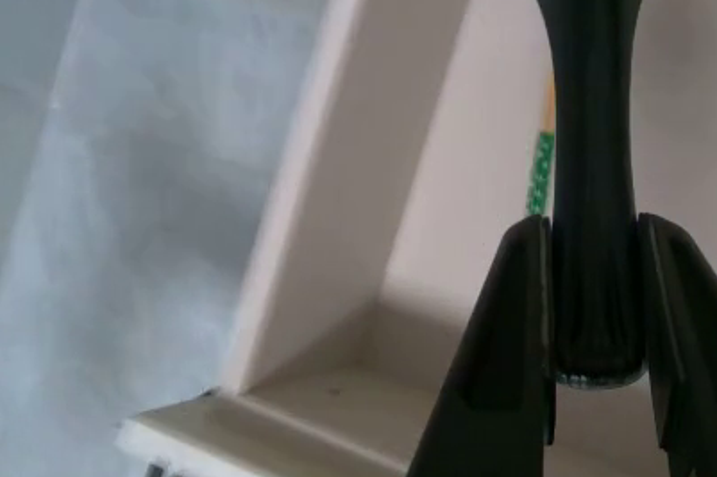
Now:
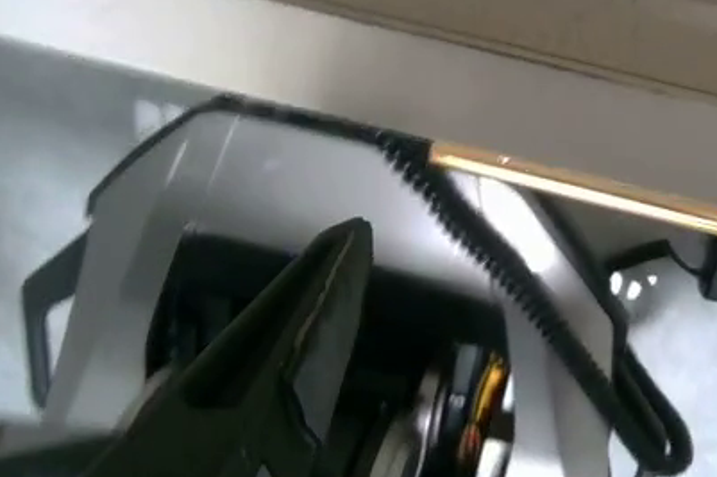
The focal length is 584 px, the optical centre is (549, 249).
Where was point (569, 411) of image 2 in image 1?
out of view
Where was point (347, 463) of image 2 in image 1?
out of view
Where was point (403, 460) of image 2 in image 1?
out of view
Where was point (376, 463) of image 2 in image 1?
out of view
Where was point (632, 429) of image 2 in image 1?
out of view
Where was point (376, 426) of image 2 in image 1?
out of view
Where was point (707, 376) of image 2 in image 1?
out of view
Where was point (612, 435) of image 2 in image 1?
out of view
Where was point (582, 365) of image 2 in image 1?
out of view
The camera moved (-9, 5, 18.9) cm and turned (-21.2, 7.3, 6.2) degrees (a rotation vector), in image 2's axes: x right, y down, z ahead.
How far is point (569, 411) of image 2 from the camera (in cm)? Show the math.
Match in image 1: out of view, so can't triangulate
Estimated depth ≈ 50.8 cm
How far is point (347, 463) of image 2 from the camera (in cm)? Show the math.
Match in image 1: out of view, so can't triangulate
Estimated depth ≈ 37.2 cm
